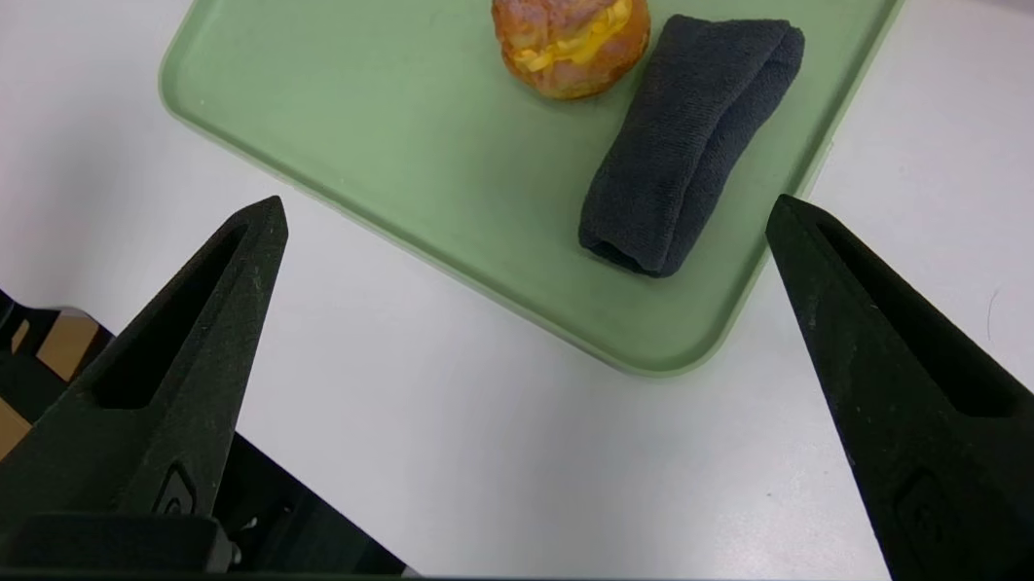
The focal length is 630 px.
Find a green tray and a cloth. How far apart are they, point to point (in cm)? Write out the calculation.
Green tray: at (333, 70), depth ≈ 38.6 cm
Cloth: at (722, 67), depth ≈ 27.0 cm
Difference in the image plane ≈ 19.4 cm
Depth difference = 38.6 − 27.0 = 11.6 cm
Straight-line distance = √(difference in the image plane² + depth difference²) = √(19.4² + 11.6²) = 22.6 cm
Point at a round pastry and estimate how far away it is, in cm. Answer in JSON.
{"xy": [571, 17], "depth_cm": 28.8}
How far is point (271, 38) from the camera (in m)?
0.405
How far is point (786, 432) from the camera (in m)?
0.280
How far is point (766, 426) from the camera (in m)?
0.283
